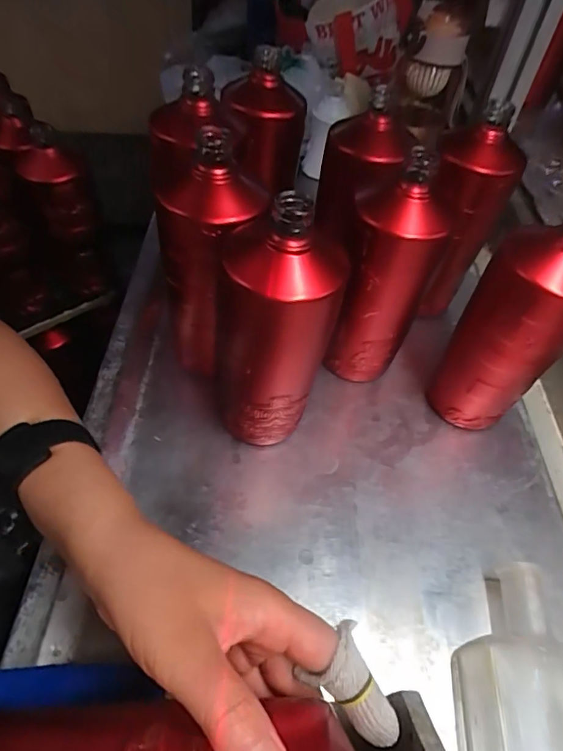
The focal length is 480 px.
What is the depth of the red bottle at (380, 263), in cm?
40.1
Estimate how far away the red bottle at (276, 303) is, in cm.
35.2
